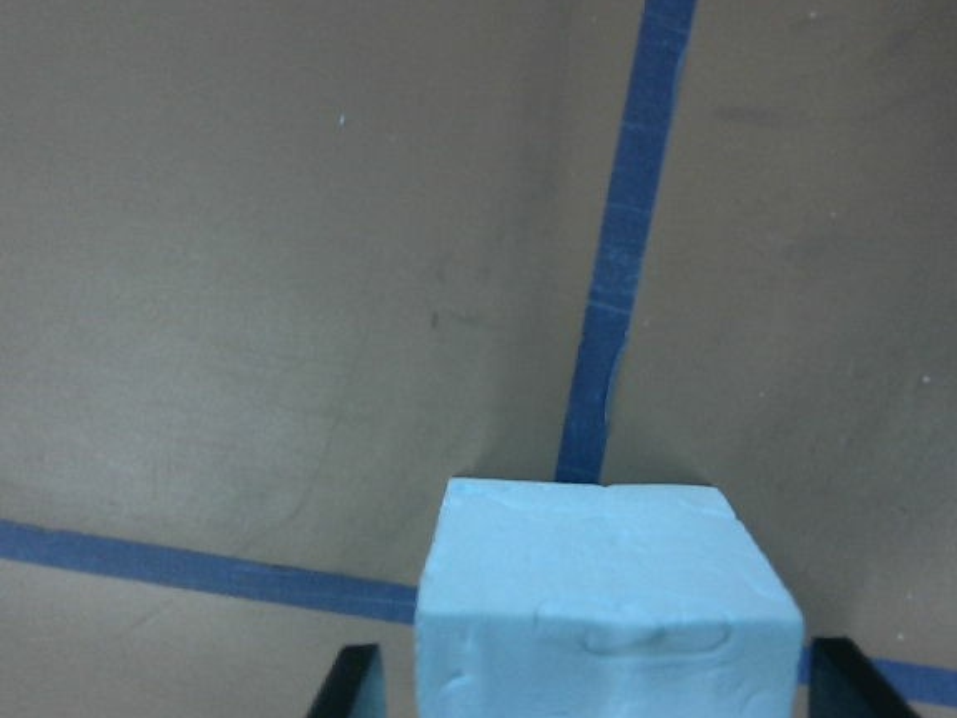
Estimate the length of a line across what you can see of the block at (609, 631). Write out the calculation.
True size ≈ 5.9 cm
Opposite edges: (416, 631), (801, 631)
Size in the image = 801 − 416 = 385 px
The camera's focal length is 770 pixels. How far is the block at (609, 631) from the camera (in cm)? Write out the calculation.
Depth = focal length × true size / size in the image = 770 × 5.9 / 385 = 11.8 cm
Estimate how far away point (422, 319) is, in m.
0.167
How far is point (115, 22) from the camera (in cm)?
15.3
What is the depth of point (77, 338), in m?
0.168
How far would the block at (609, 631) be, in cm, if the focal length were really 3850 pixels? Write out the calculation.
Depth = focal length × true size / size in the image = 3850 × 5.9 / 385 = 59.0 cm
